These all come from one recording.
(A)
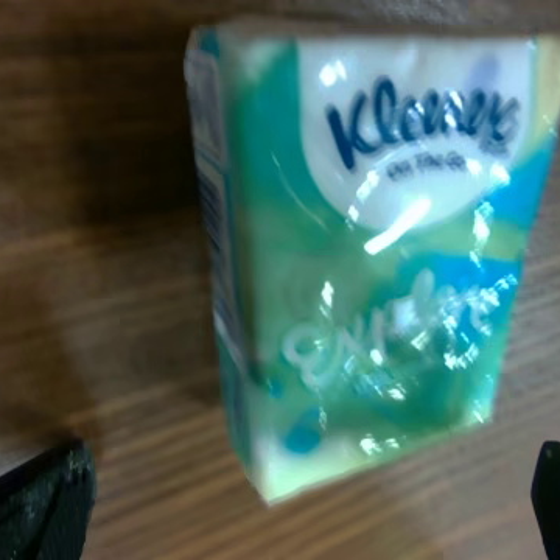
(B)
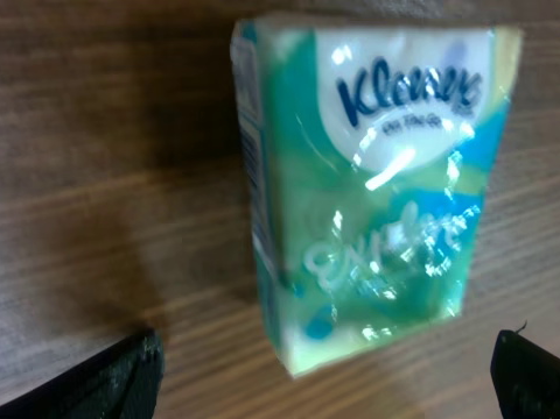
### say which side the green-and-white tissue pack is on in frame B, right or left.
right

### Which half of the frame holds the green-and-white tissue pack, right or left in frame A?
right

